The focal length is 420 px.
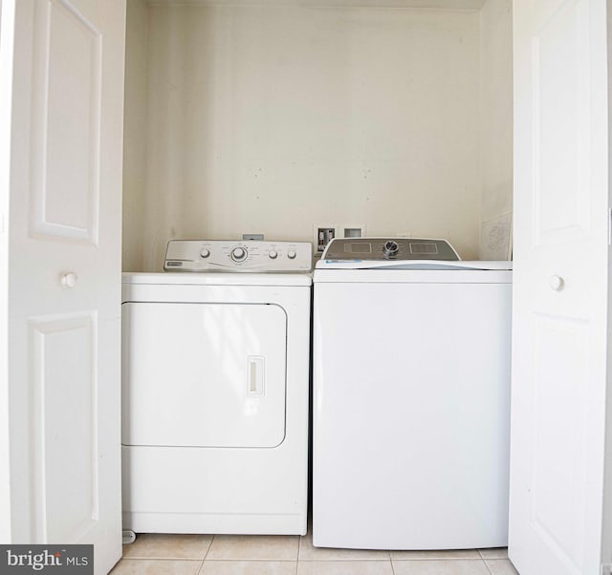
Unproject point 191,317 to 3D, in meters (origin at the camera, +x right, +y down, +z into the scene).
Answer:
(-0.37, 0.10, 1.34)

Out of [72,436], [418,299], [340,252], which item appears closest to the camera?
[72,436]

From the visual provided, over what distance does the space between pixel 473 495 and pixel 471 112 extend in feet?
5.49

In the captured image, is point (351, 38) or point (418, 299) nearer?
point (418, 299)

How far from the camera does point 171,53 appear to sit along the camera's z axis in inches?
79.3

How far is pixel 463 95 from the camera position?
6.57ft

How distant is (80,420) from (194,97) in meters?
1.56

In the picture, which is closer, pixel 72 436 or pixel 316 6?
pixel 72 436

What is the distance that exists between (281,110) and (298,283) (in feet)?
3.57

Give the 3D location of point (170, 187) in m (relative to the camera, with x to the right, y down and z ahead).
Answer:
(-0.66, -0.48, 2.02)

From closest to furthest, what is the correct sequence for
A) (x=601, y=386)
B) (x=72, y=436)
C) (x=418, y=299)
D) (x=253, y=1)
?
(x=601, y=386) < (x=72, y=436) < (x=418, y=299) < (x=253, y=1)

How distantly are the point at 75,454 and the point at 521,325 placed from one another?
126 centimetres

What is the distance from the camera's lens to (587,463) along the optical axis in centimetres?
92

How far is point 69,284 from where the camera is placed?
1.02 metres

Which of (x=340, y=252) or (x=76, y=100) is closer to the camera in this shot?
(x=76, y=100)

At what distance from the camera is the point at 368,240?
1.64 meters

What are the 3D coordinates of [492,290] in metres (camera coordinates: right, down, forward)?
(0.58, 0.01, 1.29)

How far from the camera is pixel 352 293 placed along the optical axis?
4.23 feet

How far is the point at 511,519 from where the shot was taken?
126 centimetres

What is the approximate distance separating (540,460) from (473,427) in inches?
8.4

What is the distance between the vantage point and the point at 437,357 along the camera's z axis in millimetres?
1287

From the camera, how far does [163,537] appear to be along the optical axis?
1404mm

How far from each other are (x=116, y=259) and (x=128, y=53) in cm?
112
